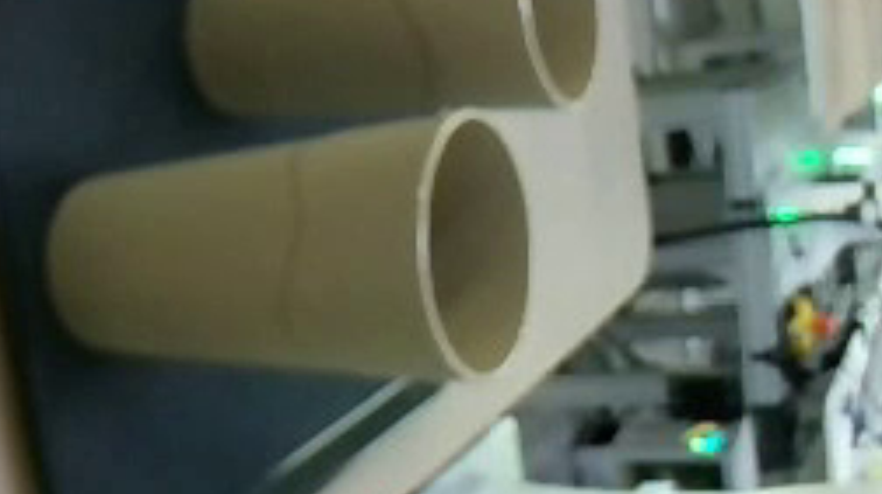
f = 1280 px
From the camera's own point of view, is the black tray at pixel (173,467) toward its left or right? left
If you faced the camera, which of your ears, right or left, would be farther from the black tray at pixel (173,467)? left
